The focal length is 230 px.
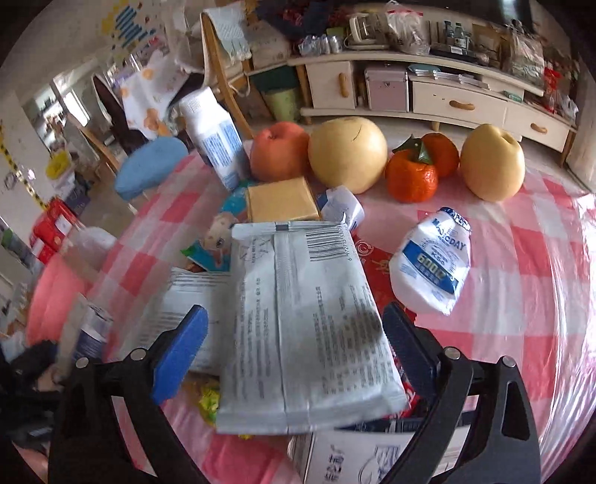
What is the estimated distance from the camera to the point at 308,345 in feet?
0.35

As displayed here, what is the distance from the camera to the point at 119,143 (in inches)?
46.32

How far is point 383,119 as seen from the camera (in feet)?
3.70

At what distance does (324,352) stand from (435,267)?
0.09 meters

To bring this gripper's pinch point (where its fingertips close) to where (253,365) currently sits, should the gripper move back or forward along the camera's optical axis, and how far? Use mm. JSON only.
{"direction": "back", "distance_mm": 28}

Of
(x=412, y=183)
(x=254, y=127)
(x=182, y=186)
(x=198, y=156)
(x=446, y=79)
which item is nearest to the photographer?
(x=412, y=183)

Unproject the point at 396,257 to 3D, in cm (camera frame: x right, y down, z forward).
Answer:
(6.4, 0.9, 13.5)

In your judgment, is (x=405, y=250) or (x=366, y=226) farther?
(x=366, y=226)

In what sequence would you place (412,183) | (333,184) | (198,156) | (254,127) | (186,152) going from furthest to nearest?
(254,127) > (186,152) > (198,156) > (333,184) > (412,183)

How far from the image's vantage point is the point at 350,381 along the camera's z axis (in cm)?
9.0

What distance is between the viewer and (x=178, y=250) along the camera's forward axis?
0.816 feet

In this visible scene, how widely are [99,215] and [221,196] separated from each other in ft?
7.40

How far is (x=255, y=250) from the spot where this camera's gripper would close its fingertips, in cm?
5.0

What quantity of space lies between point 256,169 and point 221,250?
0.10 meters

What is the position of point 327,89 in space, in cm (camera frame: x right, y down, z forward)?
(17.6, -82.7, 102.3)

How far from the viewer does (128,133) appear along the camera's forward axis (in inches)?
40.89

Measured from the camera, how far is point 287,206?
19.4 cm

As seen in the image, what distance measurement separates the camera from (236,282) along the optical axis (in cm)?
14.1

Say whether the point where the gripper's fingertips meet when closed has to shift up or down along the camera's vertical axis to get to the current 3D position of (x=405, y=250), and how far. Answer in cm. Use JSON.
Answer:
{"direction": "up", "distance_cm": 3.2}

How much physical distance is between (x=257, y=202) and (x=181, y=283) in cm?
9.5

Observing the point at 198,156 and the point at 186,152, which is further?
the point at 186,152

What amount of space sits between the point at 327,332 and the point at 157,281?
0.695ft

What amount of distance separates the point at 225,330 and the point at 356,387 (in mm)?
79

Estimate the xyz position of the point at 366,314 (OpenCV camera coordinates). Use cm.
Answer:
(3.8, 3.7, 11.2)

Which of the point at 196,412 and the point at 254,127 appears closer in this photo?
the point at 196,412

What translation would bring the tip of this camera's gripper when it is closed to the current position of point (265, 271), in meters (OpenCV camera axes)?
(-0.019, -0.019, 0.012)

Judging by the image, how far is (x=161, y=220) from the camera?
0.30 meters
